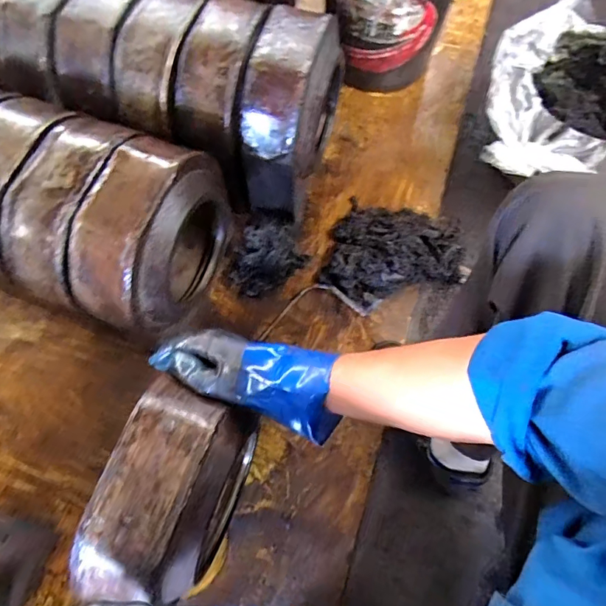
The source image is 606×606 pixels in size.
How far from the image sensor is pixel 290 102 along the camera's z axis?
656 millimetres

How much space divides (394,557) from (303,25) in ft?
2.788

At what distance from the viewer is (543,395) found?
1.019ft

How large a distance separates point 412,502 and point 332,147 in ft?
2.404

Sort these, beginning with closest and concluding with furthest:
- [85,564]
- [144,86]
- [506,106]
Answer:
[85,564], [144,86], [506,106]

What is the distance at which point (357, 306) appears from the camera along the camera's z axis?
0.812 metres

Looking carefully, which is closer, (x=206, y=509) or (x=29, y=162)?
(x=206, y=509)

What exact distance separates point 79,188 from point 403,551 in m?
0.715

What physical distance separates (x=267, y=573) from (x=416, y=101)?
100.7 cm

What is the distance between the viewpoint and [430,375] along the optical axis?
40.1 centimetres

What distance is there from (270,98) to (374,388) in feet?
1.540

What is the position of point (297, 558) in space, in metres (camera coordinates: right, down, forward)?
(-0.009, 0.402, 0.696)

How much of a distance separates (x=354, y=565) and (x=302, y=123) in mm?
698

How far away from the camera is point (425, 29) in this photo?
0.870 metres

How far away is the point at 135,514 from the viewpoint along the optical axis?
43.6cm

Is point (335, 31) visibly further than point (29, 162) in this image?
Yes

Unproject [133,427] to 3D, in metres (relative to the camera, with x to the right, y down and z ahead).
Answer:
(-0.180, 0.132, 0.468)

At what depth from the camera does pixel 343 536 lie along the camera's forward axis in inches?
27.41

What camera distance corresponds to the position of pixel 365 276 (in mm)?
825

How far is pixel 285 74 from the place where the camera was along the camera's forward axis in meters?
0.651

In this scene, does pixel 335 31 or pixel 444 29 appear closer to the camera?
pixel 335 31

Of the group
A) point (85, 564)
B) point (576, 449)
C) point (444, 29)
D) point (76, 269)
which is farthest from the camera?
point (444, 29)

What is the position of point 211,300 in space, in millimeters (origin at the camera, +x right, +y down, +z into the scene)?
(-175, -5, 847)
